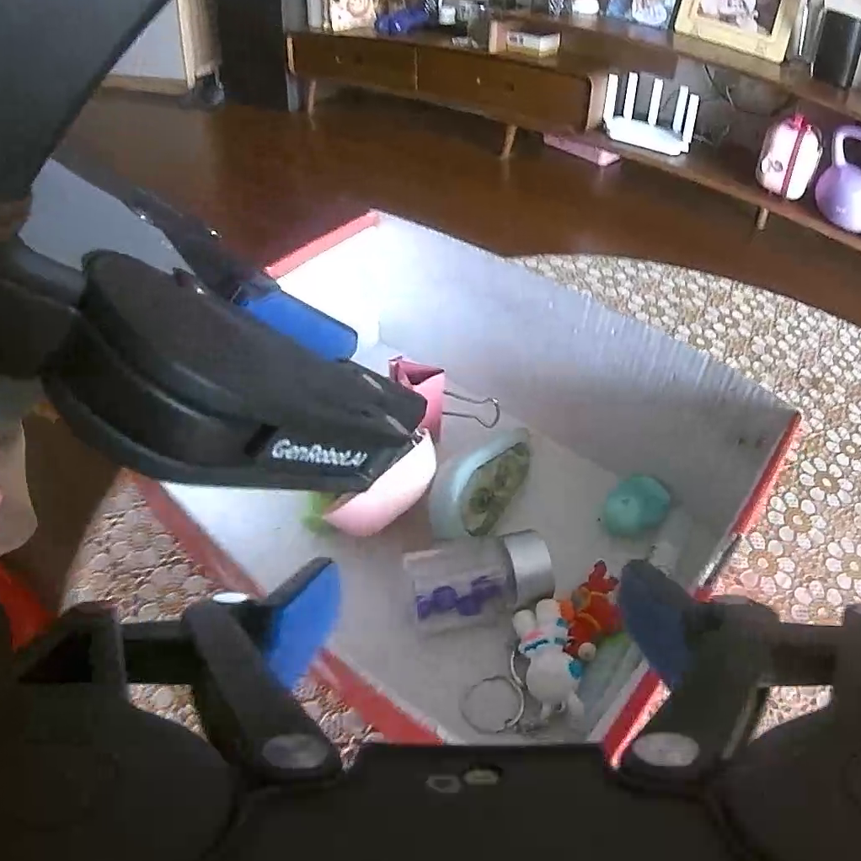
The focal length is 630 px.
(1) Working rightmost-first in the camera view, which should be grasped before the other, the purple kettlebell or the teal egg near [639, 505]?
Solution: The purple kettlebell
(2) Would the purple kettlebell fit inside a box that only just holds the teal egg near [639, 505]?
Solution: No
(3) Of the purple kettlebell or the teal egg near [639, 505], which would a left-moving sweep hit last?
Solution: The teal egg
(4) If I tell someone to run a cable straight from the camera to one object, which needs more cable, the teal egg near [639, 505] or the purple kettlebell?
Solution: The purple kettlebell
(5) Along a one-metre shelf, which could you line up fewer of, end to end: the purple kettlebell or the teal egg near [639, 505]?
Solution: The purple kettlebell
(6) If the camera's view of one object were obstructed by the other after lining them up, which would be getting obstructed, the teal egg near [639, 505] or the purple kettlebell?
Solution: The purple kettlebell
